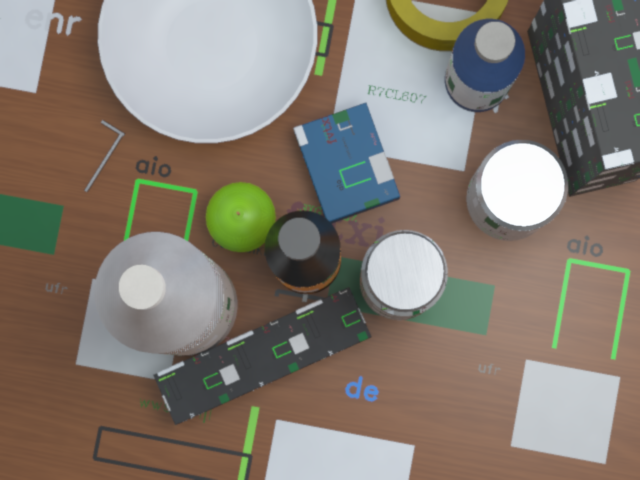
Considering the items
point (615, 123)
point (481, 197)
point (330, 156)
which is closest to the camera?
point (615, 123)

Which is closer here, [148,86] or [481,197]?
[481,197]

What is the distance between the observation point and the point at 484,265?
1.364 meters

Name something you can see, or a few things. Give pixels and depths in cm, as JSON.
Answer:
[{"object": "box", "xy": [262, 356], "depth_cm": 132.4}, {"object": "bottle", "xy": [164, 296], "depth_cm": 107.1}]

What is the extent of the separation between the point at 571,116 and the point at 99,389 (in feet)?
1.533

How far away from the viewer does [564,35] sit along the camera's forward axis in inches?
47.67

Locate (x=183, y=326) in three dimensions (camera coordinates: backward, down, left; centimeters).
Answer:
(-111.2, 6.2, 9.7)

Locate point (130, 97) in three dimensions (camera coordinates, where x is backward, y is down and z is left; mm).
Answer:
(-1344, -122, 163)

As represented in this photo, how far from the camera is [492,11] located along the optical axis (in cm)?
133.3

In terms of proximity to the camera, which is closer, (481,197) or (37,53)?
(481,197)

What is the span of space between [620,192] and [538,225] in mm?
143

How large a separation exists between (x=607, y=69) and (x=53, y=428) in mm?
564

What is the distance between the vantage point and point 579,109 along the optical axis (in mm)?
1222

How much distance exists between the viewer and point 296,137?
4.490 ft

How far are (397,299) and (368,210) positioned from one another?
16.4 cm

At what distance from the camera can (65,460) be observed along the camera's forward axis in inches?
53.37

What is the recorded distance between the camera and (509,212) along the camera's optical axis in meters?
1.257

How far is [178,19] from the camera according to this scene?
1381mm
